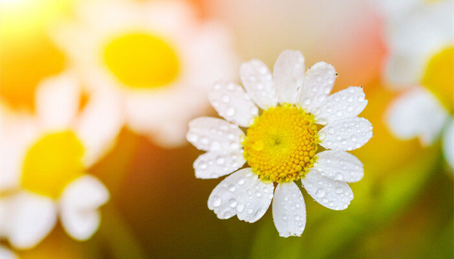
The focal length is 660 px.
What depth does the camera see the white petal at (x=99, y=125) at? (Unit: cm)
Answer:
Depth: 8.6 centimetres.
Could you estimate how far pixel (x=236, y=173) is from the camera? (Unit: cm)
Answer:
That's 7.9 centimetres.
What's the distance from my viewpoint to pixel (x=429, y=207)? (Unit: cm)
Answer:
That's 8.8 centimetres.
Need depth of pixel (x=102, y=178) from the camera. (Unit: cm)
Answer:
About 8.7 centimetres.
